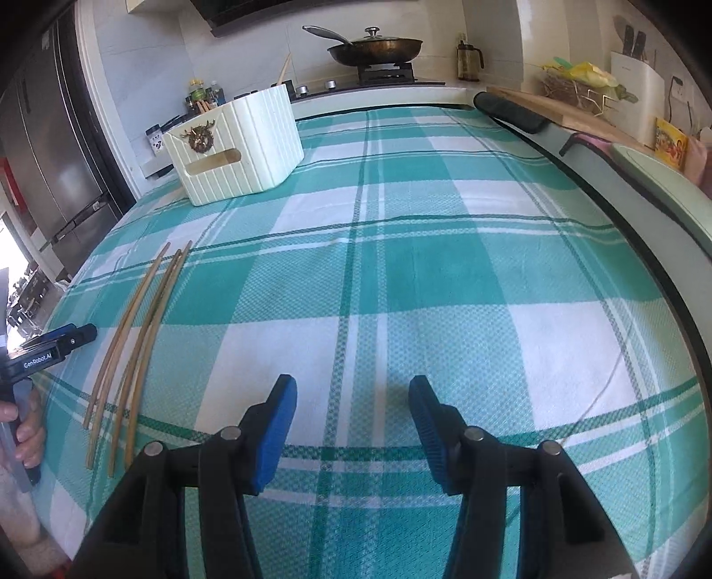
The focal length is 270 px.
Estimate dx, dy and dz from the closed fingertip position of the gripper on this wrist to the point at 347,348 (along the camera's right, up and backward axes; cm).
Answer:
(-0.3, 1.5, -1.7)

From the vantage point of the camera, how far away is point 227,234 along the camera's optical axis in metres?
0.25

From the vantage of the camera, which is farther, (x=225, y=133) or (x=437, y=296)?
(x=225, y=133)

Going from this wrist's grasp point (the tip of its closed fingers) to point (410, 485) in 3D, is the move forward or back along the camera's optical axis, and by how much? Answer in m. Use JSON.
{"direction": "back", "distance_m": 0.033}

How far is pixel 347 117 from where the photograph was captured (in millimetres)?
520

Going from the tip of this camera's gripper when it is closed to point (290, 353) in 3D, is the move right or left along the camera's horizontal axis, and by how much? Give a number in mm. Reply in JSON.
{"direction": "left", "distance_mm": 36}

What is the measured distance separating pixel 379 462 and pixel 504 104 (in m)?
0.56

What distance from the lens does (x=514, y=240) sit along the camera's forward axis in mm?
178

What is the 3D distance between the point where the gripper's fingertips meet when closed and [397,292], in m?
0.07

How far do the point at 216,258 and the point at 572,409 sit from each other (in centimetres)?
28.6

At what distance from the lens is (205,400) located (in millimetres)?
138

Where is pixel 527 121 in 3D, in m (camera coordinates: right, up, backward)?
(0.273, 0.290, -0.282)

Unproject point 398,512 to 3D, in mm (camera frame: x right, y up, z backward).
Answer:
(20, -85, -90)

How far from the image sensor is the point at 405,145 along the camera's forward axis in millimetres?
341

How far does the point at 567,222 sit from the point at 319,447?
0.27 metres

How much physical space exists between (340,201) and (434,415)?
220 mm

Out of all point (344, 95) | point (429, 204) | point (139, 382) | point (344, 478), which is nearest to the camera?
point (344, 478)

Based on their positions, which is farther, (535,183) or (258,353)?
(535,183)

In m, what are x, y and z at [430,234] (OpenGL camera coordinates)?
(0.059, 0.056, -0.196)

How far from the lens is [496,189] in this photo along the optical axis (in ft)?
0.76

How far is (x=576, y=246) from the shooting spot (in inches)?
6.43

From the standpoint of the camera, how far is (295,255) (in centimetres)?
20.8

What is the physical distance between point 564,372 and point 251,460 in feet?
0.49

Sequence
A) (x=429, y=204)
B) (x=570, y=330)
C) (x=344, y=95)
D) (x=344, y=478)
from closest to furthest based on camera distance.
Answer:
1. (x=344, y=478)
2. (x=570, y=330)
3. (x=429, y=204)
4. (x=344, y=95)

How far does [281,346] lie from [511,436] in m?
0.13

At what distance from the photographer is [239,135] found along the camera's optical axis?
0.799 ft

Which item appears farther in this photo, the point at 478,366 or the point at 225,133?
the point at 225,133
